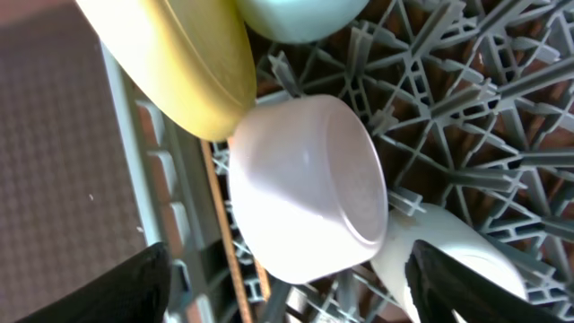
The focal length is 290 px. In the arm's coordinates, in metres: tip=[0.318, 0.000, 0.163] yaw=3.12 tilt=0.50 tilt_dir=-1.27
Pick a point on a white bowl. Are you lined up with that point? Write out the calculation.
White bowl: at (308, 189)
Going straight down, the gripper lands at: (300, 237)
Error right in the picture ~ 0.004 m
Error up in the picture ~ 0.023 m
Picture right, in the arm's axes = (cos(yaw), sin(yaw)) = (cos(3.12), sin(3.12)) = (-1.000, 0.022)
Picture up, in the arm's axes = (-sin(yaw), cos(yaw)) = (-0.022, -1.000)
Move = error right * picture right + error up * picture up = 0.004 * (-1.000, 0.022) + 0.023 * (-0.022, -1.000) = (-0.005, -0.023) m
Target = tip + move = (0.318, 0.000) + (-0.005, -0.023) = (0.313, -0.023) m
Length of the move = sqrt((-0.005)**2 + (-0.023)**2) = 0.024 m
Lined up (within 0.02 m)? 0.024 >= 0.02, so no
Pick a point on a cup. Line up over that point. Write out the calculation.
Cup: at (435, 227)
Going straight down, the gripper lands at: (300, 237)
Error right in the picture ~ 0.074 m
Error up in the picture ~ 0.000 m
Picture right, in the arm's axes = (cos(yaw), sin(yaw)) = (cos(3.12), sin(3.12)) = (-1.000, 0.022)
Picture up, in the arm's axes = (-sin(yaw), cos(yaw)) = (-0.022, -1.000)
Move = error right * picture right + error up * picture up = 0.074 * (-1.000, 0.022) + 0.000 * (-0.022, -1.000) = (-0.074, 0.002) m
Target = tip + move = (0.318, 0.000) + (-0.074, 0.002) = (0.244, 0.002) m
Length of the move = sqrt((-0.074)**2 + 0.002**2) = 0.074 m
Lined up before the move (within 0.02 m)? 0.074 >= 0.02, so no
